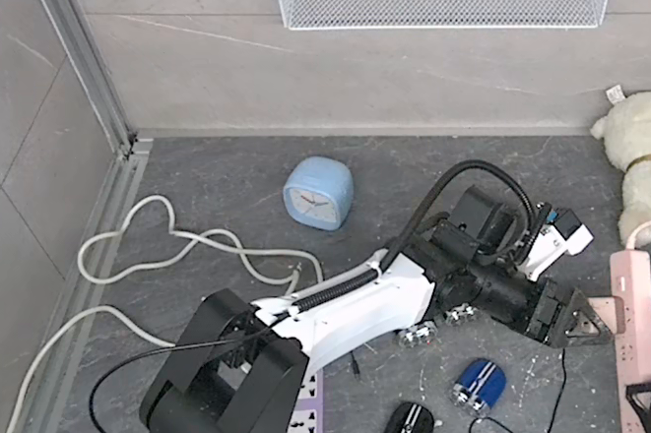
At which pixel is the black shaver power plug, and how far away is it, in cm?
(408, 431), 87.3 cm
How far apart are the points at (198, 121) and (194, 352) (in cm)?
80.9
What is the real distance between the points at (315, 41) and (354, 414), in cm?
56.7
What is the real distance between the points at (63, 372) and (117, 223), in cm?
25.5
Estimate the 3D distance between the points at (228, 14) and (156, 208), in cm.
32.4
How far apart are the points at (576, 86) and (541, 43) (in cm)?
10.3
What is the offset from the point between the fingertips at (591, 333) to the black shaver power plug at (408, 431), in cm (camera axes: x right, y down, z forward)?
-21.1, 13.0, 5.4
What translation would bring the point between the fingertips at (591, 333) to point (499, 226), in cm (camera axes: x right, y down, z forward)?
-11.2, -12.5, -7.8
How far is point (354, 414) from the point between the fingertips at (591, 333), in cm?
32.4
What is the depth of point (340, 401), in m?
0.93
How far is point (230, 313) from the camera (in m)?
0.52
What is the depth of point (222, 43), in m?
1.13
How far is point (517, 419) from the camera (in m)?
0.91
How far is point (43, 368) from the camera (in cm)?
100.9
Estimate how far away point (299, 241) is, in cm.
109.0
